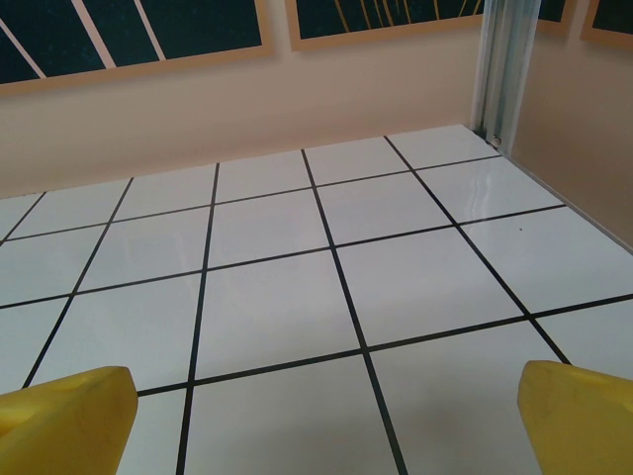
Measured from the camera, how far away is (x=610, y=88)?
0.33 meters

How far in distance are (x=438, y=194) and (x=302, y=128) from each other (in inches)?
8.03

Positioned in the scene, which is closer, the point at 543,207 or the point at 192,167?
the point at 543,207

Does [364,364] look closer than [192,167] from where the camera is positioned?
Yes

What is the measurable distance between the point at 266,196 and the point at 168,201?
0.10m

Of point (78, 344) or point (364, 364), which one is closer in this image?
point (364, 364)

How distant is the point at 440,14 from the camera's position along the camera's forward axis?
433 millimetres

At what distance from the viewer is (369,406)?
0.20 meters

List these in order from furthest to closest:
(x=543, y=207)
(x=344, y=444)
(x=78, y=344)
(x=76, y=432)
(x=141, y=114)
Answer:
(x=141, y=114)
(x=543, y=207)
(x=78, y=344)
(x=344, y=444)
(x=76, y=432)

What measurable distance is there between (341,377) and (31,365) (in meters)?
0.19

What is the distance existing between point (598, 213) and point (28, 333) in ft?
1.53

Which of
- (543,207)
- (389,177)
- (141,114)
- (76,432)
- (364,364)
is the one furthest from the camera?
(141,114)

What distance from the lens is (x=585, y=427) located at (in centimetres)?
7.1

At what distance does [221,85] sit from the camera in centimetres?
44.1

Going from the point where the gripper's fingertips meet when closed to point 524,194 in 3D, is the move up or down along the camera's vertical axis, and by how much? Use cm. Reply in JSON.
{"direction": "up", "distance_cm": 7.5}

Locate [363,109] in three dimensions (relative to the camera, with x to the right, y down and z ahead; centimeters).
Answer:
(5.8, -16.2, 47.8)

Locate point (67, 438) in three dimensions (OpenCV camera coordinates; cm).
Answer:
(-4.6, 3.6, 7.1)

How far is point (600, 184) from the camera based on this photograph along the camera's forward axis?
1.141 feet

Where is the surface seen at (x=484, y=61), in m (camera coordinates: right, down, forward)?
(0.200, -0.214, 0.461)

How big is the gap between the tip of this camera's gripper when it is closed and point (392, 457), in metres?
0.11

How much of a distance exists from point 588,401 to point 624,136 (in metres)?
0.35

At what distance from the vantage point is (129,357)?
23.7cm

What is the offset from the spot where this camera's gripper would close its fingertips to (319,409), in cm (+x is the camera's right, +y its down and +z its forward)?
(0.0, 5.0, 10.4)

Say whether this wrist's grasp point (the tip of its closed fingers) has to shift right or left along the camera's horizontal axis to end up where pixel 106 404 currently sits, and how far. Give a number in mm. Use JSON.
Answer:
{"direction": "left", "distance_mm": 47}

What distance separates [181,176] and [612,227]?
1.389 ft

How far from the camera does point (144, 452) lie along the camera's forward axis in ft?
0.62

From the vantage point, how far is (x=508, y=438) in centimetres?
17.5
